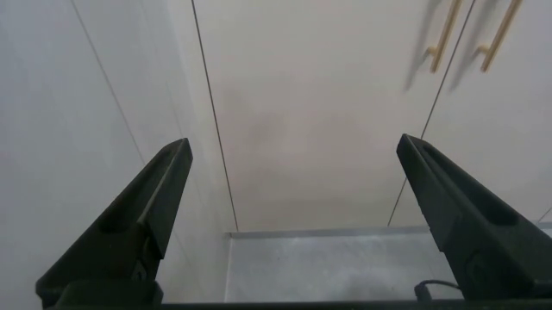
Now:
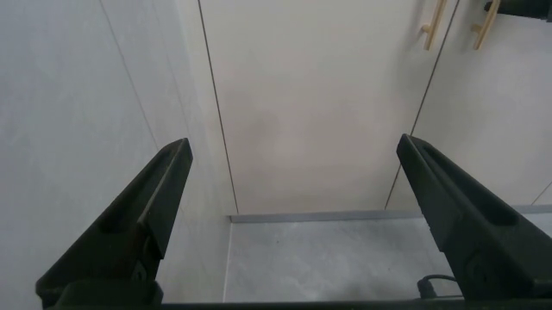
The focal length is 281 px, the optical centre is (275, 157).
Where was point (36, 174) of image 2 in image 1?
[12, 248]
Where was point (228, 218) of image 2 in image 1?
[228, 234]
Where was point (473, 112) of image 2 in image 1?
[480, 131]
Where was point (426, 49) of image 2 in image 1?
[432, 72]
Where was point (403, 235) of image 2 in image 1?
[406, 251]
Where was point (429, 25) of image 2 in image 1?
[435, 47]
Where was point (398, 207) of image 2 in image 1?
[403, 223]
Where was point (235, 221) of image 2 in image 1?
[234, 237]
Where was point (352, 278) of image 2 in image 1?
[355, 297]
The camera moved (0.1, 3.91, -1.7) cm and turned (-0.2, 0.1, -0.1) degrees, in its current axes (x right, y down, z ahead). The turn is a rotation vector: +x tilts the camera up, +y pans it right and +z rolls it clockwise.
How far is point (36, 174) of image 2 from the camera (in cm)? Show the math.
Match in image 1: (12, 248)
Lens distortion: small
With the camera's turn undone = (12, 248) rotated by (0.2, -0.1, 0.1) degrees = (11, 247)
Parallax in y = 247 - 174 = 73 px
Pixels from centre = 247 - 157 = 90 px
Depth = (focal length * move down - pixels from centre * move ahead) / parallax = (281 * 3.91 - 90 * (-1.7)) / 73 = (1098.71 - (-153)) / 73 = 1251.71 / 73 = 17.1 cm
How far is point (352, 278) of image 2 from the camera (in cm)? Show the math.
Match in image 1: (355, 297)
Lens distortion: small
With the camera's turn undone = (355, 297) rotated by (0.2, -0.1, 0.1) degrees = (354, 296)
Parallax in y = 296 - 278 = 18 px
Pixels from centre = 296 - 157 = 139 px
Depth = (focal length * move down - pixels from centre * move ahead) / parallax = (281 * 3.91 - 139 * (-1.7)) / 18 = (1098.71 - (-236.3)) / 18 = 1335.01 / 18 = 74.2 cm
